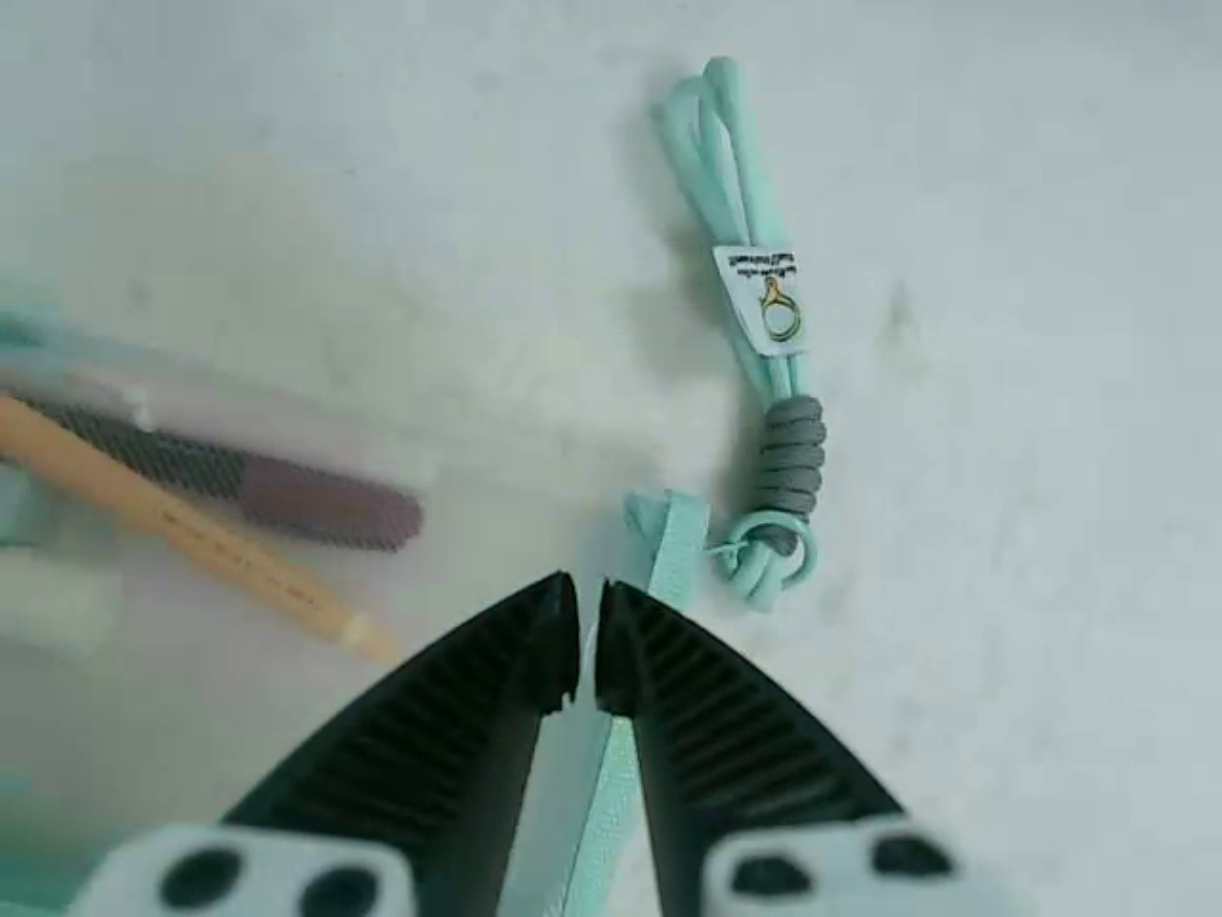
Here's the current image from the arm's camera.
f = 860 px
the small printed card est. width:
0.018 meters
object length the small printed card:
0.030 meters
